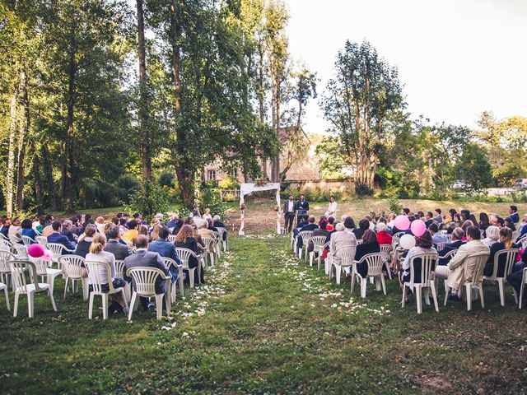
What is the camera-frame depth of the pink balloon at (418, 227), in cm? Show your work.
Edge pixels: (418, 219), (418, 237)
Real span across the view ≈ 31.1 cm
Span in pixels = 237 - 219 = 18 px
Focal length ≈ 370 px
Distance from the camera = focal length × real span / span in pixels = 370 × 31.1 / 18 = 639.3 cm
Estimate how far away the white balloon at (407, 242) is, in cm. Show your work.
Edge pixels: (399, 241), (415, 241)
Real span across the view ≈ 32.4 cm
Span in pixels = 415 - 399 = 16 px
Distance from the camera = focal length × real span / span in pixels = 370 × 32.4 / 16 = 749.2 cm
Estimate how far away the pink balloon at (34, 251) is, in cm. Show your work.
Edge pixels: (27, 250), (44, 250)
Real span across the view ≈ 30.9 cm
Span in pixels = 44 - 27 = 17 px
Distance from the camera = focal length × real span / span in pixels = 370 × 30.9 / 17 = 672.5 cm
